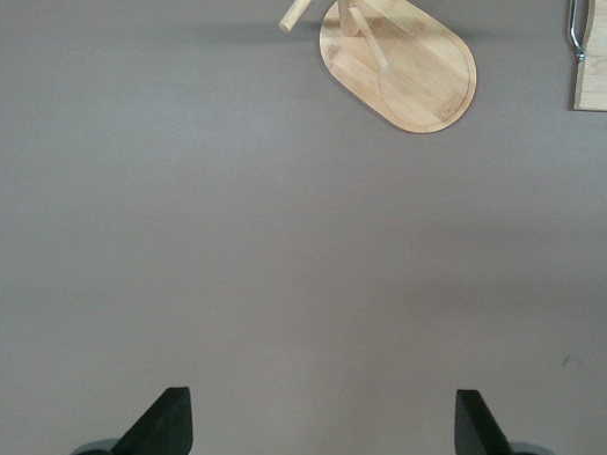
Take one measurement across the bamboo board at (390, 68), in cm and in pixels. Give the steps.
Real size ≈ 13.6 cm
Endpoints: (365, 102), (430, 16)
Size in pixels = √((430 − 365)² + (102 − 16)²) = 108 px
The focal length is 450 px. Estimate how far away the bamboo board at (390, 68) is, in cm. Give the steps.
Distance = focal length × real size / size in pixels = 450 × 13.6 / 108 = 56.7 cm
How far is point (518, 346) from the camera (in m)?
0.66
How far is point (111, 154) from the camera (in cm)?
61.4
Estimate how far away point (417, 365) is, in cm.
66.6
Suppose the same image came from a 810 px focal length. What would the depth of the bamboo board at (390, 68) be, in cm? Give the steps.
Distance = focal length × real size / size in pixels = 810 × 13.6 / 108 = 102.0 cm
